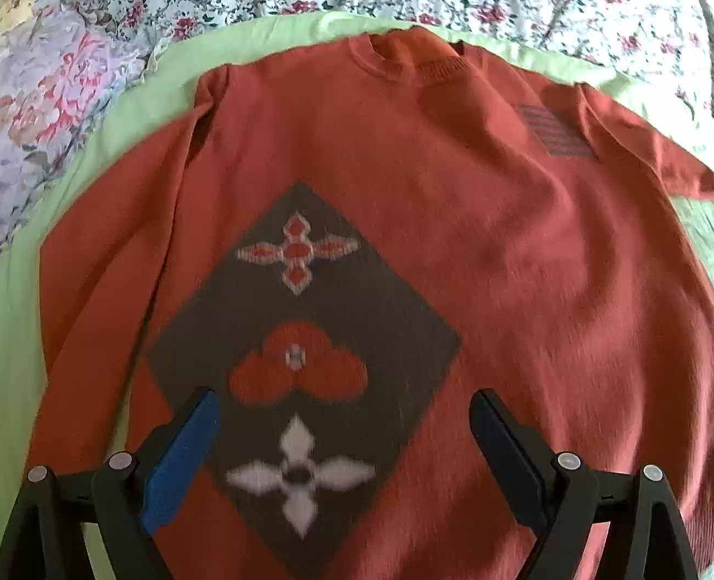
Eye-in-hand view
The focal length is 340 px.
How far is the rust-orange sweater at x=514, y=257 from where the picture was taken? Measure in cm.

around 20.8cm

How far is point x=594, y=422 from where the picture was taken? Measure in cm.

around 15.1cm

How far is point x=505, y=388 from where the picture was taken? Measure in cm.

around 16.4cm

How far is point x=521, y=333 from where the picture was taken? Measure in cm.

around 18.1cm

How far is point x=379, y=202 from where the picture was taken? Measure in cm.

around 22.8cm

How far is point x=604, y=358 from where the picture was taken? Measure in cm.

around 17.4cm

